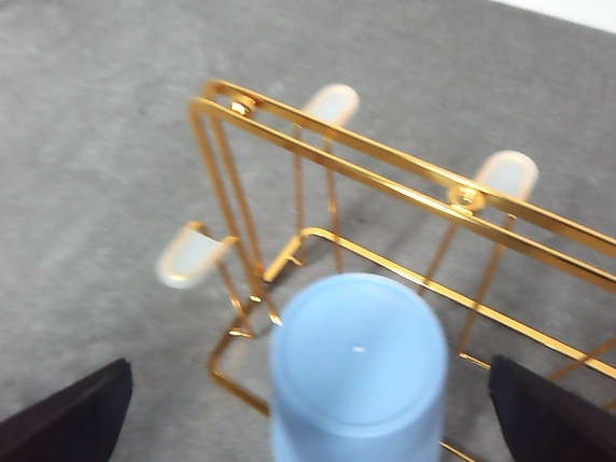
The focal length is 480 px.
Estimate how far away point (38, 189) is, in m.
0.404
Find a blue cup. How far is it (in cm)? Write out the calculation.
Location: (360, 349)
Edge pixels: (274, 395), (443, 395)
Span in the image = 443 - 274 = 169 px
True span: about 5.3 cm
Depth = focal length * true span / span in the image = 480 * 5.3 / 169 = 15.1 cm
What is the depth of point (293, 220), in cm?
36.5
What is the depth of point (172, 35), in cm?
49.4
